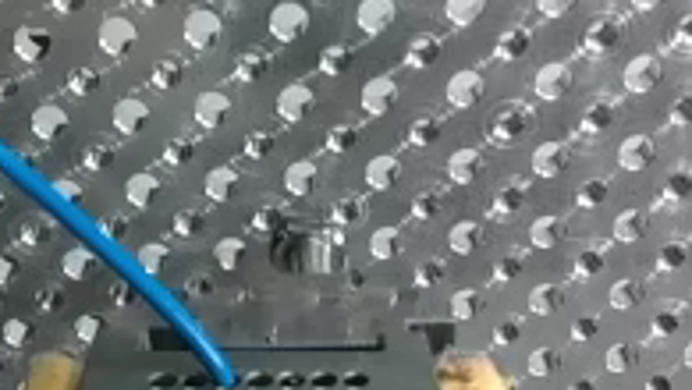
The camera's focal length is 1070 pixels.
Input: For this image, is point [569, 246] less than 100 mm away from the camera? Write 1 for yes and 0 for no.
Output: 0
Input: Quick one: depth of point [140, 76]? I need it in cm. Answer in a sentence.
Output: Point [140, 76] appears at a camera distance of 24.9 cm.
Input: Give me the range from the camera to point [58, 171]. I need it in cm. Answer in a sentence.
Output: The depth of point [58, 171] is 25.8 cm.
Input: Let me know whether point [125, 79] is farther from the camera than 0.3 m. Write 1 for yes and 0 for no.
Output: 0
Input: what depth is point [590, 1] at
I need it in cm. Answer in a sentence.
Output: From where the picture was taken, point [590, 1] is about 24.6 cm away.
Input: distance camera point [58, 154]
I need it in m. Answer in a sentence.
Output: Point [58, 154] lies at roughly 0.256 m from the camera.
